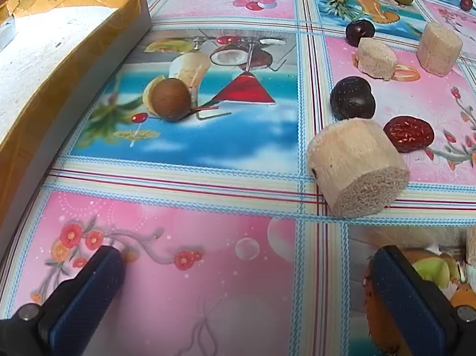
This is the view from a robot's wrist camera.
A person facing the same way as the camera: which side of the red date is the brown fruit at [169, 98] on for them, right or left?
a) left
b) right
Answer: a
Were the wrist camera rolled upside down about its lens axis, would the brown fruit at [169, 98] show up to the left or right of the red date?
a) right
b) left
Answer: a
